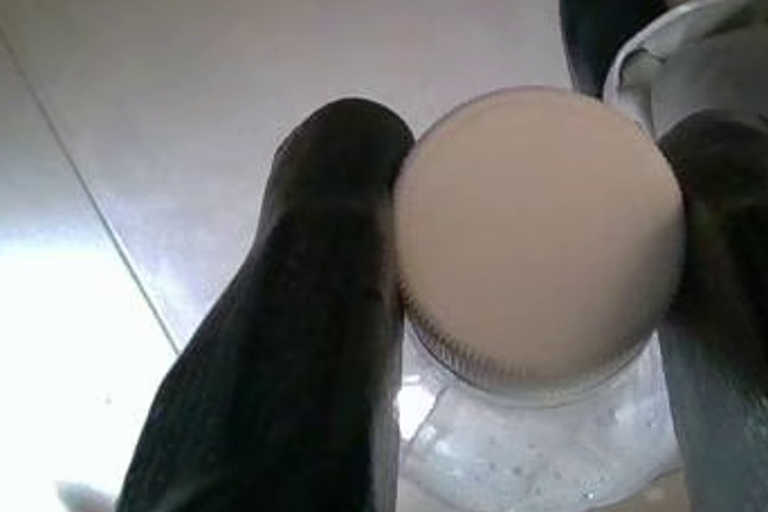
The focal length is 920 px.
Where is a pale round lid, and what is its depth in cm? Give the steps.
Position in the image: (535, 200)
Opposite edges: (538, 88), (538, 391)
Size in pixels = 391 - 88 = 303 px
Physical size ≈ 2.8 cm
Distance = focal length * physical size / size in pixels = 920 * 2.8 / 303 = 8.5 cm
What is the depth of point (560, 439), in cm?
10.3
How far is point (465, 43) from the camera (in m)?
0.61
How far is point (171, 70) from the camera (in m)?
0.65
